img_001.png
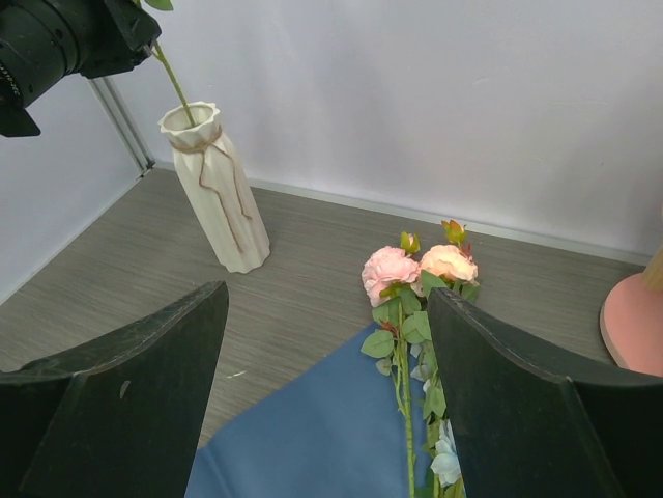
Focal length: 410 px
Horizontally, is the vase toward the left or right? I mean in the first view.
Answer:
left
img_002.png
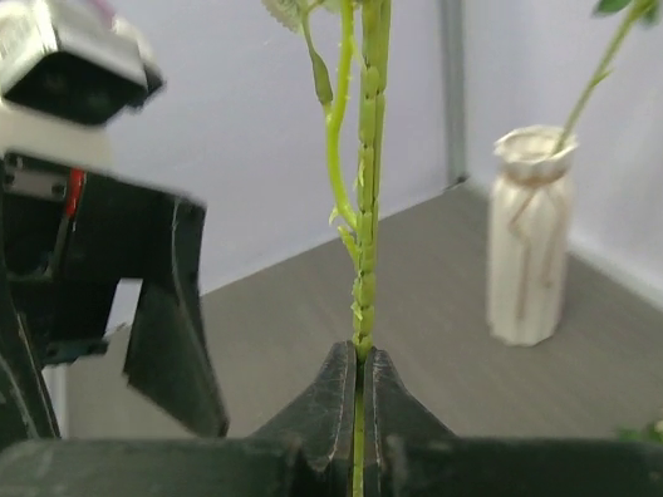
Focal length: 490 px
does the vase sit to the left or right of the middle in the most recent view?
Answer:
right
